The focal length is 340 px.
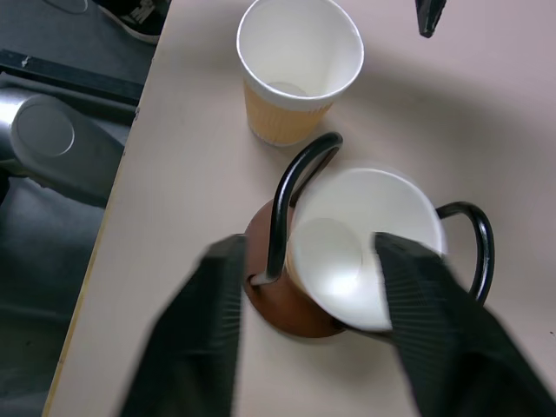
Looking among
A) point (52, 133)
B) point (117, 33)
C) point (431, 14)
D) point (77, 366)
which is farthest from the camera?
point (117, 33)

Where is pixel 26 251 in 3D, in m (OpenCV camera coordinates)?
(-0.679, 0.112, 0.918)

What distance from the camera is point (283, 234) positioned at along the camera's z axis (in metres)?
0.14

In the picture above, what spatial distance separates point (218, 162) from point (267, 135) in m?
0.04

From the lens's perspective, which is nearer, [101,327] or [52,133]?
[101,327]

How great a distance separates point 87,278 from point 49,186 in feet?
0.78

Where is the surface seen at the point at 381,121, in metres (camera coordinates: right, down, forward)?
(0.088, -0.074, 0.288)

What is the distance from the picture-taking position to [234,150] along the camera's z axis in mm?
266

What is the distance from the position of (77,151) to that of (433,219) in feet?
1.26

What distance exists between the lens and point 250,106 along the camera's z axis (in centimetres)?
23.6

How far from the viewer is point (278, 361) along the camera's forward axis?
23.4cm

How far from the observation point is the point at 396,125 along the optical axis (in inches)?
11.39

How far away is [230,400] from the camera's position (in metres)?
0.07

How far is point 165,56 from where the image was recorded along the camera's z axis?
0.27 m

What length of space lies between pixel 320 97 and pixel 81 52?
1.21 metres

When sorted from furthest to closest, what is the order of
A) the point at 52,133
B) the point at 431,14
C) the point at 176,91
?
the point at 52,133 → the point at 176,91 → the point at 431,14

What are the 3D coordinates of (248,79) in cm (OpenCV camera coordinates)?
(-1.7, -7.7, 20.3)

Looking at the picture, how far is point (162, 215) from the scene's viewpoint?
24.6 centimetres

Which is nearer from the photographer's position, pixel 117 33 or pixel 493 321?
pixel 493 321

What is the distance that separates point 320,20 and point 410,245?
18.4 cm

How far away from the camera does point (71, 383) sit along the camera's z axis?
21.5 cm

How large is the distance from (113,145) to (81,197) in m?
0.08

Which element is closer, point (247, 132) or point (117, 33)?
point (247, 132)
